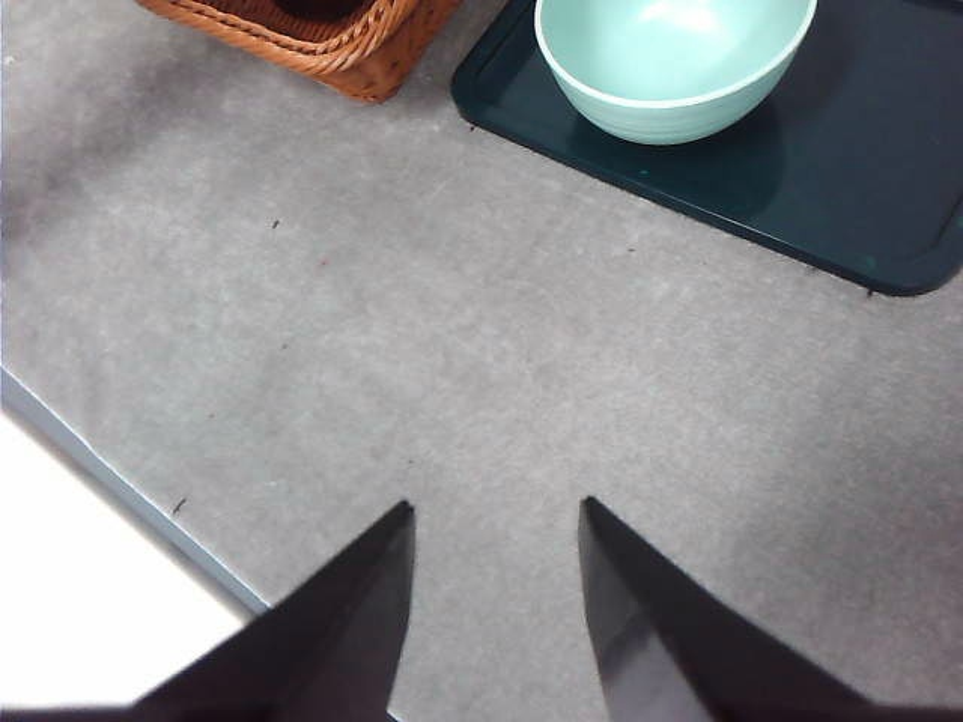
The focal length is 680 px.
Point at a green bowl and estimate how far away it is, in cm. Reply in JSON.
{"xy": [674, 62], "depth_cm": 35.3}
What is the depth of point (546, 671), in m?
0.265
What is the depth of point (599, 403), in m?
0.299
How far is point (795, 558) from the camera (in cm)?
25.9
